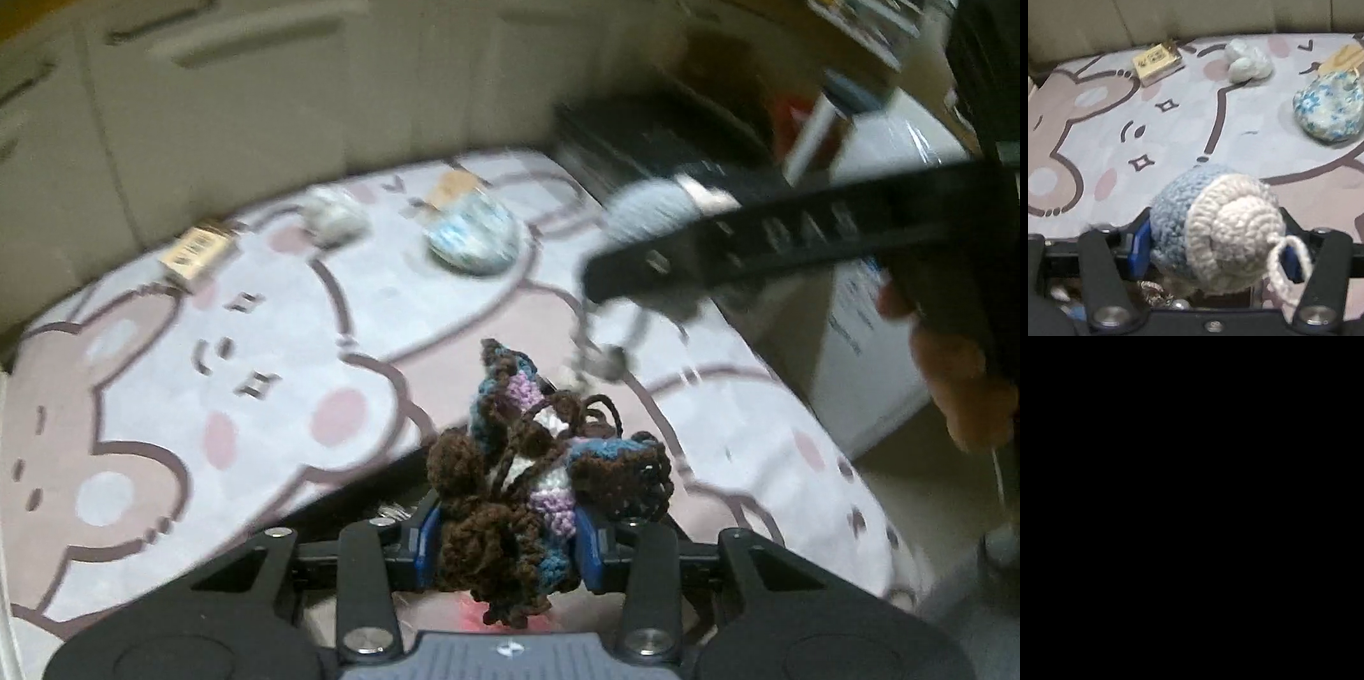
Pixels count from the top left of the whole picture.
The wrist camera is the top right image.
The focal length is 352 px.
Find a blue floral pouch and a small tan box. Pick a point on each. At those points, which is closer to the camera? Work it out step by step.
Blue floral pouch: pixel (1333, 109), depth ~ 39.0 cm
Small tan box: pixel (1159, 62), depth ~ 53.4 cm
Comparison: 39.0 < 53.4
Closer to the camera: blue floral pouch
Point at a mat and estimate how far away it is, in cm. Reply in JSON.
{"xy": [1256, 140], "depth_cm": 41.9}
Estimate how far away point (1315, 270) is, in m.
0.073
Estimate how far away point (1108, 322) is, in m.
0.053
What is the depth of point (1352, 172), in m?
0.362
